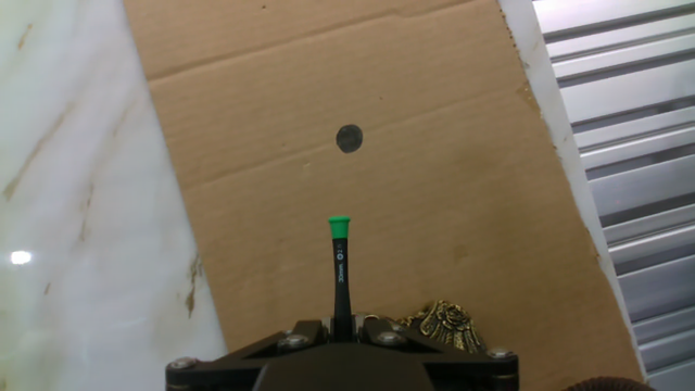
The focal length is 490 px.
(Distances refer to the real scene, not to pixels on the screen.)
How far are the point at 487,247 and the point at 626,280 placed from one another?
0.120m

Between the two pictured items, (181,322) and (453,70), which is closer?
(181,322)

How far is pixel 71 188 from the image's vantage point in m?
0.367

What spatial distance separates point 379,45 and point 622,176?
0.750 ft

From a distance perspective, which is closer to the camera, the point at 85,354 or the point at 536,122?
the point at 85,354

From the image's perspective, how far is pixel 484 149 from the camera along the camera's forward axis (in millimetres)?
392

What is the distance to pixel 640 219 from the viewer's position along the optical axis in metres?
0.405

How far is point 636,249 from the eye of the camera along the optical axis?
0.402m

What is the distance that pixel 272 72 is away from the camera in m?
0.385

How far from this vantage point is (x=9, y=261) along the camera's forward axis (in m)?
0.355

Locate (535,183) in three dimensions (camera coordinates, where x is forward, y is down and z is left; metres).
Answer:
(0.393, -0.006, -0.148)

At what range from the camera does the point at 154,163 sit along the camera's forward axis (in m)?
0.373

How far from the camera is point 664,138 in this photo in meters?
0.417

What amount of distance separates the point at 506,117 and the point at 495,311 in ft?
0.503

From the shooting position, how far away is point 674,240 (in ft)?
1.331

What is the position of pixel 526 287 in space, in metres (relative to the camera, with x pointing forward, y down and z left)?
(0.380, 0.074, -0.136)

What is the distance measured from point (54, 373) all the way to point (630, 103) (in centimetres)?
49.5

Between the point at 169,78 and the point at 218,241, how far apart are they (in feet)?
0.429

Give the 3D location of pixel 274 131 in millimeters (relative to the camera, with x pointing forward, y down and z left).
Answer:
(379, -46, 59)

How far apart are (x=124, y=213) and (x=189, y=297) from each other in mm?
79

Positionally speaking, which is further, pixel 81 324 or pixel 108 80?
pixel 108 80
